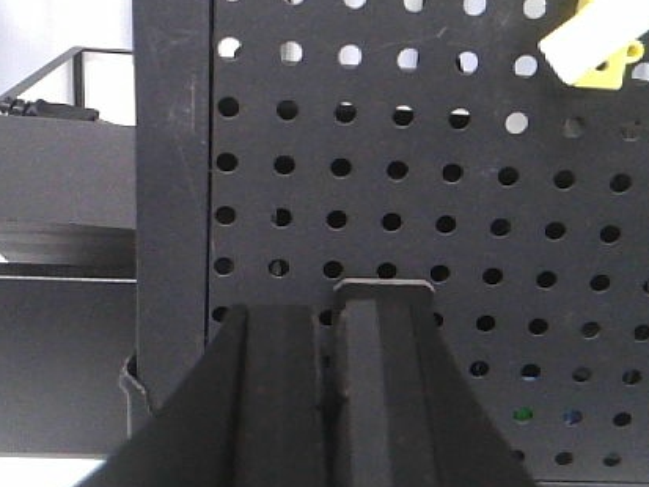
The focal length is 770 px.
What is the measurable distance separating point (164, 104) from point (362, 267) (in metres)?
0.074

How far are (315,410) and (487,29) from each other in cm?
14.1

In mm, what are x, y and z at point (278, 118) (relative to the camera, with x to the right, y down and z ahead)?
(-12, -34, 208)

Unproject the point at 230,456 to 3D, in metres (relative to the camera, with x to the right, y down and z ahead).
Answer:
(-0.009, 0.020, 0.078)

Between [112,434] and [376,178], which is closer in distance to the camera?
[376,178]

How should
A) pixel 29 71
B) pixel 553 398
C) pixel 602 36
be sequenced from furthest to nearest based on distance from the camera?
pixel 29 71
pixel 553 398
pixel 602 36

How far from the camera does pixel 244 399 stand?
3.51 inches

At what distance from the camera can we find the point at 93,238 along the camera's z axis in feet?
0.901

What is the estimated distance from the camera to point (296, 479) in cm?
7.8

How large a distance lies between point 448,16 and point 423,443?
0.143m

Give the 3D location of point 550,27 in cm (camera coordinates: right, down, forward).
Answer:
(6.0, -5.7, 19.9)

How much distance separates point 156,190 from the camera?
0.215 m

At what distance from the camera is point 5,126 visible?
28.0 cm

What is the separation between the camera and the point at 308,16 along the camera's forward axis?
0.197m

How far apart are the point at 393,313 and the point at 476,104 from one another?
0.118m

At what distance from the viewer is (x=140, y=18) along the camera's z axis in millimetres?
194

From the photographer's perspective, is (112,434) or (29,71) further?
(29,71)

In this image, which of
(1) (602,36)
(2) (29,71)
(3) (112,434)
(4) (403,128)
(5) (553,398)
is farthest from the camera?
(2) (29,71)

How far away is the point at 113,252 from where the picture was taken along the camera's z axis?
284 mm

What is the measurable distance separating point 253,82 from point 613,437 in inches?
6.30

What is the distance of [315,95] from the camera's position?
0.206 metres

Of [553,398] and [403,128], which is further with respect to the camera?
[553,398]

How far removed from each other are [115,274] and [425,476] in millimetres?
204
